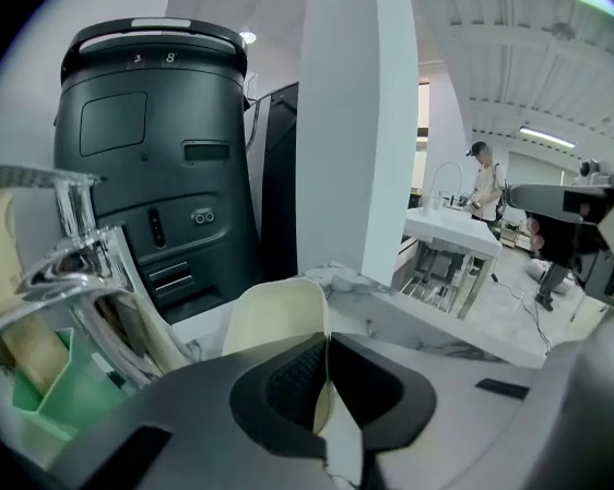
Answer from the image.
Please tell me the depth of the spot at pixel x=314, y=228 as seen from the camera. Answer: 0.424 m
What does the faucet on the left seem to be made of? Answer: Shiny chrome-plated metal
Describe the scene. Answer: A gripper holds the edge of a pale cream item near a marble-patterned counter, with a shiny faucet and a small green holder on the left. A large dark panel with buttons and slots stands behind, beside a white pillar. On the right, a person in a cap stands by a white table in a bright room, with robotic equipment nearby.
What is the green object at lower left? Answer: A small open container
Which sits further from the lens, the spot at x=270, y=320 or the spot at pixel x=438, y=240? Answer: the spot at pixel x=438, y=240
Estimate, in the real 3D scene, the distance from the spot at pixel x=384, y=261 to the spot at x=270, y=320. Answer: 0.345 m
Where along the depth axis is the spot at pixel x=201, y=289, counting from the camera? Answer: 0.419 m
